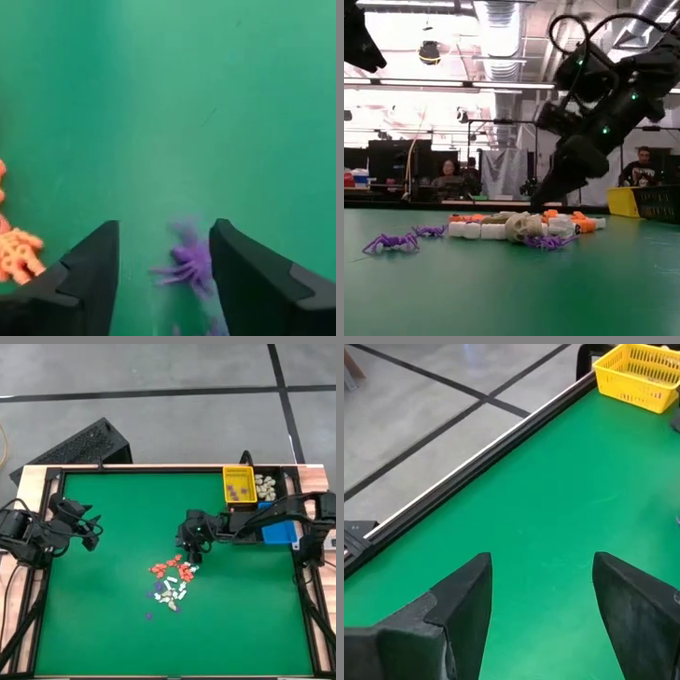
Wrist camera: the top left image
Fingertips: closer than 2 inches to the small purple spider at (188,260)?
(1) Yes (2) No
(1) Yes
